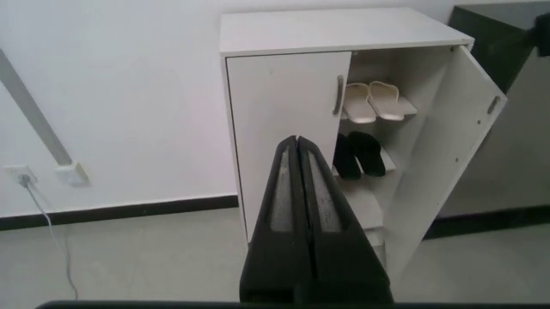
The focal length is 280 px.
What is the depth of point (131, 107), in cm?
78.0
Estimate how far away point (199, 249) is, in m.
0.968
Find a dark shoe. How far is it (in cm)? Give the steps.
Position in the image: (363, 142)
Edge pixels: (358, 158), (381, 147)
Size in the image = sqrt((381 - 358)^2 + (158 - 147)^2) = 25 px
Real size ≈ 7.7 cm
Distance from the camera = focal length * real size / size in the image = 280 * 7.7 / 25 = 86.2 cm
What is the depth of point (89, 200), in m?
0.984
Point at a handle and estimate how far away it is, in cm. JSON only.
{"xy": [340, 77], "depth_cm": 51.5}
